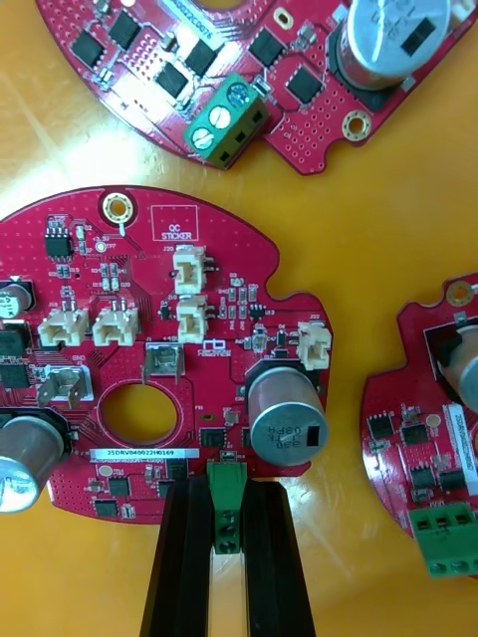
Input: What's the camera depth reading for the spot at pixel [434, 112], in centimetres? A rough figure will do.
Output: It's roughly 9 cm from the lens.
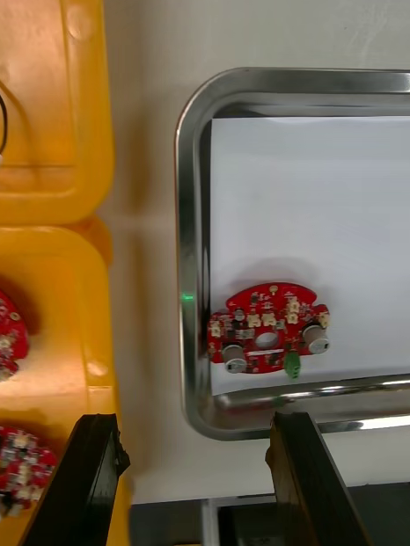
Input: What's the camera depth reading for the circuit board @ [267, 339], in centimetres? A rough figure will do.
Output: It's roughly 27 cm from the lens.
